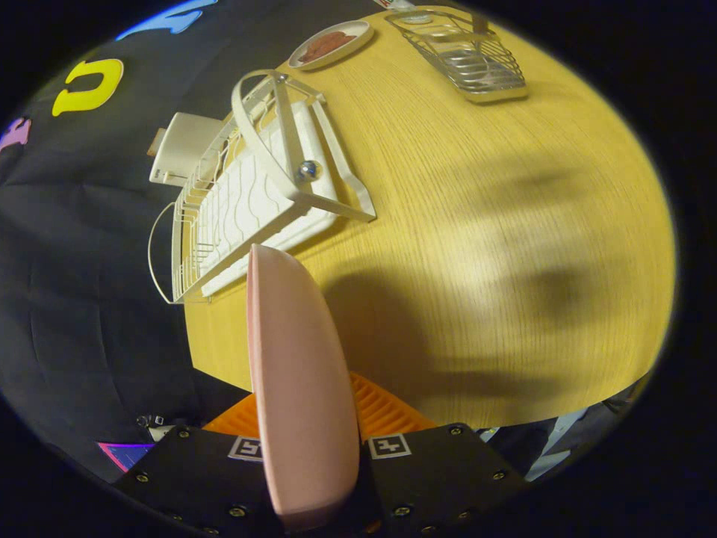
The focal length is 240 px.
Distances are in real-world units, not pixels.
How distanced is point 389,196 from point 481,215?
81 mm

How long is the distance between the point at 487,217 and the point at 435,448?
153 mm

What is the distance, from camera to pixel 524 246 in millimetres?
131

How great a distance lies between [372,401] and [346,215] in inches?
5.79

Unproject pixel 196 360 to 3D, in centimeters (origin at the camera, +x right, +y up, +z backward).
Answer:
(-42.5, -28.1, -50.4)

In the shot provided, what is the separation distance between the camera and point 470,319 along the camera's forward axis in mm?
150

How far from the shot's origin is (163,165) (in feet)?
1.105

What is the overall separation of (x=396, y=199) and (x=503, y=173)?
92mm

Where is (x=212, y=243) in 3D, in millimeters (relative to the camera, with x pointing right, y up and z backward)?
(-260, 55, -383)

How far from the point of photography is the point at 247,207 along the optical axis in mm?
321

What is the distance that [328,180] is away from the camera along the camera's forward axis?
215 mm

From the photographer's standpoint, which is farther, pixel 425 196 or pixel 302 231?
pixel 302 231

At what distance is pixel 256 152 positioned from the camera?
0.420 feet

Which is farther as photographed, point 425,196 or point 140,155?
point 140,155

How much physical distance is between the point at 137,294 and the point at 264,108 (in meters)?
0.873

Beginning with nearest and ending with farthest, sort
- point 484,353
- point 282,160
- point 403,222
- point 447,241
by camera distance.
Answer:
point 484,353 → point 447,241 → point 403,222 → point 282,160

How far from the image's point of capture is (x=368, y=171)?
215 millimetres

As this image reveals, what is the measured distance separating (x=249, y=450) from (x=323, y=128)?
1.031 ft

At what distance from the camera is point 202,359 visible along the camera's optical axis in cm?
46.0

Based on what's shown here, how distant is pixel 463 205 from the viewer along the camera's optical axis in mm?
160

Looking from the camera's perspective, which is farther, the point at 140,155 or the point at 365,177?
the point at 140,155

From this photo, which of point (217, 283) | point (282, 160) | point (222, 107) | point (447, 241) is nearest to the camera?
point (447, 241)

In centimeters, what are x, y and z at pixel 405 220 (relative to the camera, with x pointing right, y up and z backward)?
(3.8, 4.3, -18.8)
